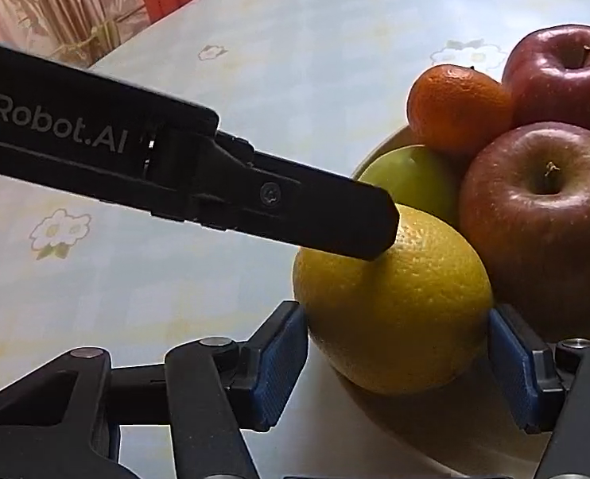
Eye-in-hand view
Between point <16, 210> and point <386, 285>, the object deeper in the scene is point <16, 210>.
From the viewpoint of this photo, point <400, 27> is 37.6 cm away.
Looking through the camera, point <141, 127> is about 9.1 cm away.
